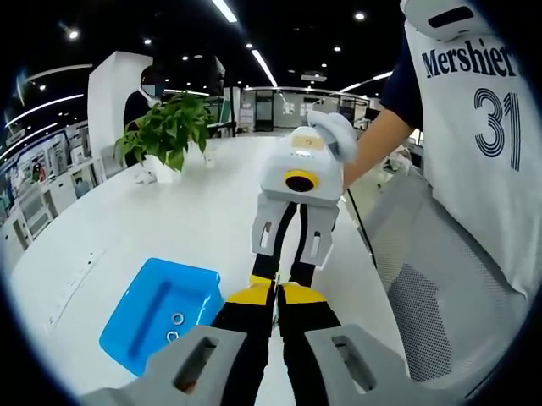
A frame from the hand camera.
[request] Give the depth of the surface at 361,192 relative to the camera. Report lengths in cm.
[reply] 239.7 cm
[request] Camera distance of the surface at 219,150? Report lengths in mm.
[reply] 1132 mm
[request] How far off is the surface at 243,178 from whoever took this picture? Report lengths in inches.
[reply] 25.5 in
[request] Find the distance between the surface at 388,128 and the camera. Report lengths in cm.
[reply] 24.4 cm
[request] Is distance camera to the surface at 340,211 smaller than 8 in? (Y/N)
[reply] N
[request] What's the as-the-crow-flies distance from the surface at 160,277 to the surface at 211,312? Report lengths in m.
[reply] 0.115 m
